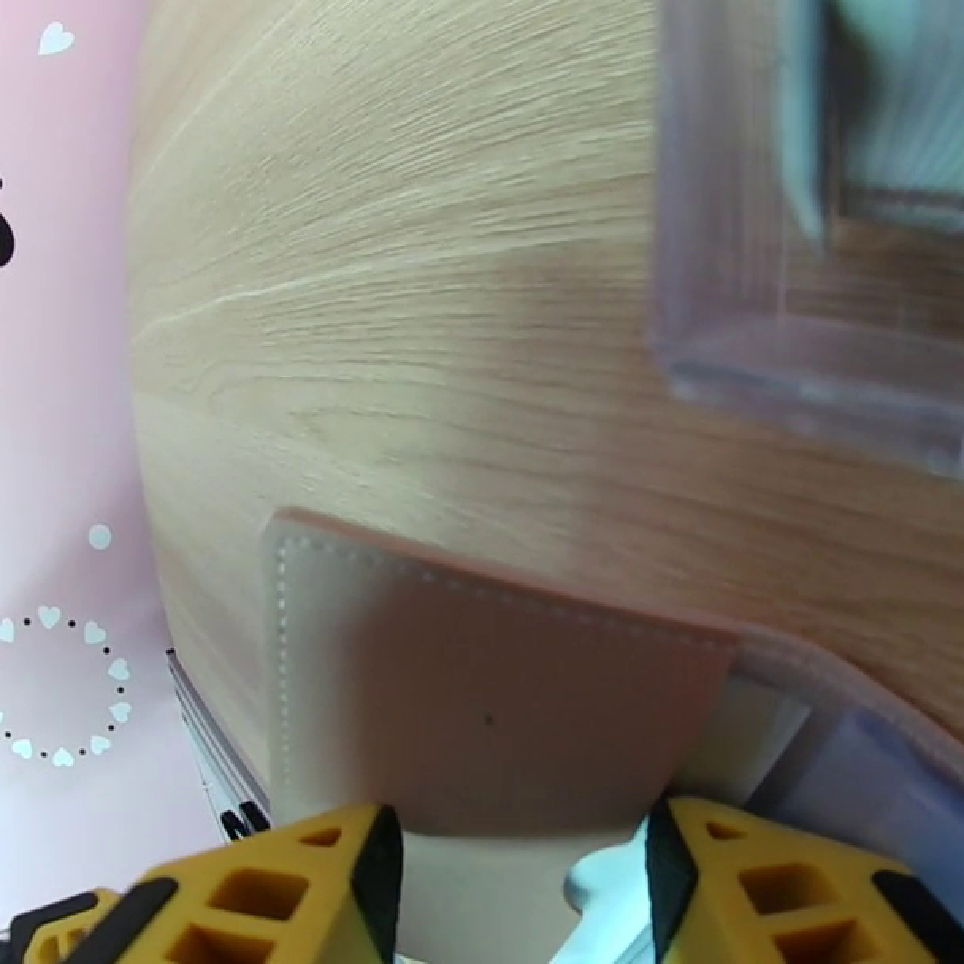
**Question:** teleop check: sideways distance from claw to the pink cover located at (495, 714), in cm?
**Answer:** left: 0.5cm

**Question:** Tell me whether the hand should shift up or down, as the wrist camera sees it, to point at the pink cover located at (495, 714).
**Answer:** up

